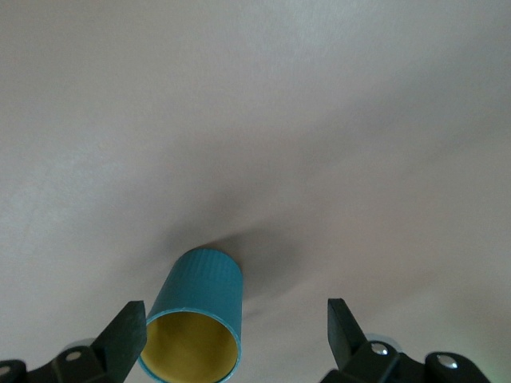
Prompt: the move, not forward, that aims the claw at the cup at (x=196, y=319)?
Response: Move the gripper 45 millimeters left and 71 millimeters down.

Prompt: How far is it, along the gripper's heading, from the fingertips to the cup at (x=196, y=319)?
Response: Something like 113 millimeters.

